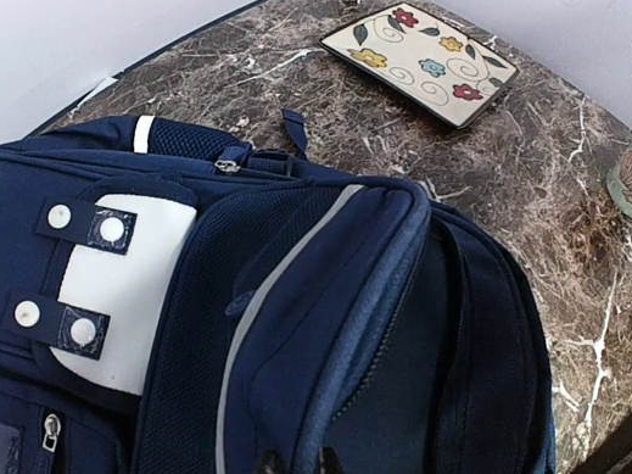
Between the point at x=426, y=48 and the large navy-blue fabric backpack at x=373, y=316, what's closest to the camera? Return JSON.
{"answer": "large navy-blue fabric backpack at x=373, y=316"}

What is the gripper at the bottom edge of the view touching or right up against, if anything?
The navy fabric item

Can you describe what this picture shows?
A navy backpack with a white panel lies on a brown marbled surface, with a square flower-patterned dish behind it and part of a round object at the right edge.

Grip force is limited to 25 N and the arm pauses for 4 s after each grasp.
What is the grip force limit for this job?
25 N

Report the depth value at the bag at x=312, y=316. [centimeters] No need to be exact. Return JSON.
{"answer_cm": 11}

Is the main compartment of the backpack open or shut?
Open

